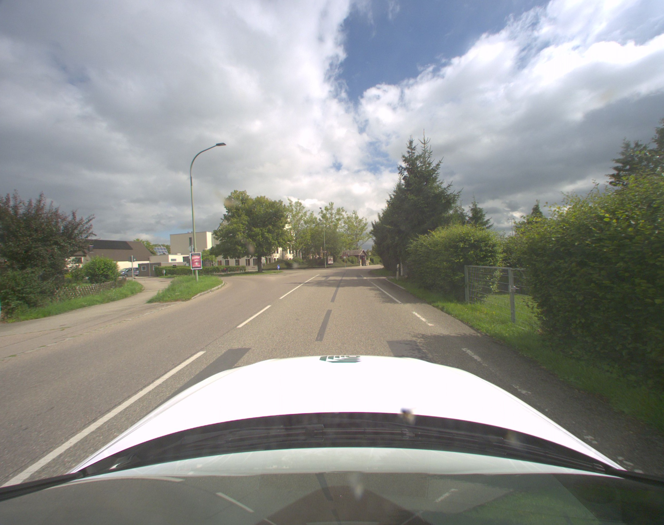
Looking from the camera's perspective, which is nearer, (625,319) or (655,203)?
(655,203)

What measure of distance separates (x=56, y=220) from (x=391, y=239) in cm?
2098

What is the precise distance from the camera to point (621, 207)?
304cm

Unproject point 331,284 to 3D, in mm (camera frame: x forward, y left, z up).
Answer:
(15149, 302, -1441)

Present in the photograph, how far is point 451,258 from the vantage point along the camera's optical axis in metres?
8.57

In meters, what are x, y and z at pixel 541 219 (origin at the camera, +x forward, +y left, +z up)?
(4.01, -3.31, 0.66)

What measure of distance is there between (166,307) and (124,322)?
89.2 inches

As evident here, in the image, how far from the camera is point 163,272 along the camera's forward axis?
37.9 metres

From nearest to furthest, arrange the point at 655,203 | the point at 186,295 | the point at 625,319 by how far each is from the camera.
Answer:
the point at 655,203 → the point at 625,319 → the point at 186,295

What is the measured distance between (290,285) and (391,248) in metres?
11.6

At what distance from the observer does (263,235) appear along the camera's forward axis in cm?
3115

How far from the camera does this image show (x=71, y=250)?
1181 cm

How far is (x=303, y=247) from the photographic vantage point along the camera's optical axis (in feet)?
182

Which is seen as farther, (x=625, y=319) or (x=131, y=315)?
(x=131, y=315)

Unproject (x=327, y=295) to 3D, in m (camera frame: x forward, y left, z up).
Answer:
(10.38, 0.40, -1.44)

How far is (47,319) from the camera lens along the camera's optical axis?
28.5 feet

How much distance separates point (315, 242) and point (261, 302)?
47.7m

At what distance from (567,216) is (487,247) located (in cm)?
501

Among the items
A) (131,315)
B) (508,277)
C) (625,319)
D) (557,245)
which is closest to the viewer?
(625,319)

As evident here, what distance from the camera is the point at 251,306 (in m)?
8.40

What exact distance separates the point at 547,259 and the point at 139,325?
29.3ft

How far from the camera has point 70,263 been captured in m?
11.6
